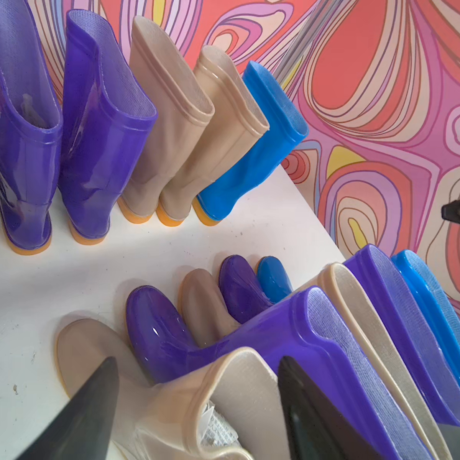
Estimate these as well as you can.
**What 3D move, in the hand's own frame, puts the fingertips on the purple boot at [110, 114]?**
Left: 8 centimeters, up: 7 centimeters and forward: 19 centimeters

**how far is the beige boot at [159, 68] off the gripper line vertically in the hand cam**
Up: 11 centimeters

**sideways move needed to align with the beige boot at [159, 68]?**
Left: 4 centimeters

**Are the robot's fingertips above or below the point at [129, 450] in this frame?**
Above

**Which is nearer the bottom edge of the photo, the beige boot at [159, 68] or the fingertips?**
The fingertips

